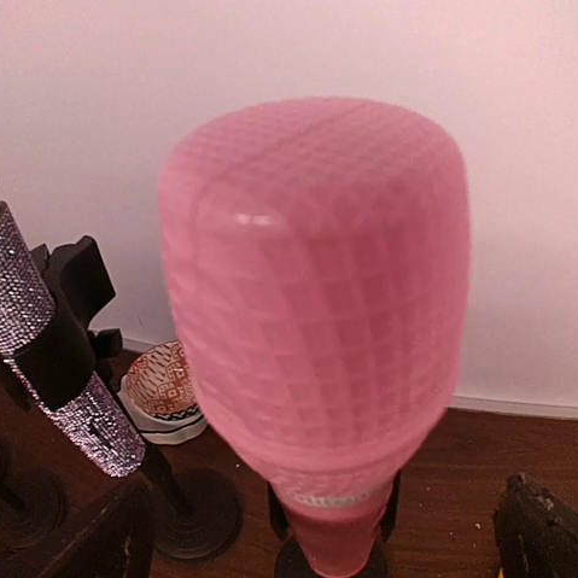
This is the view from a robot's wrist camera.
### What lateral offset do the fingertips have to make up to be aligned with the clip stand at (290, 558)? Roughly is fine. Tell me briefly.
From here, 3 centimeters to the left.

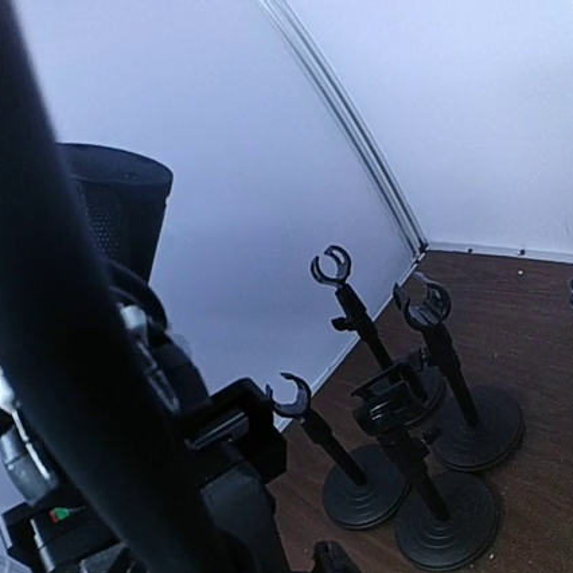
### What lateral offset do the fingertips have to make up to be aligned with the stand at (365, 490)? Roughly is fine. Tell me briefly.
From here, 16 centimeters to the right.

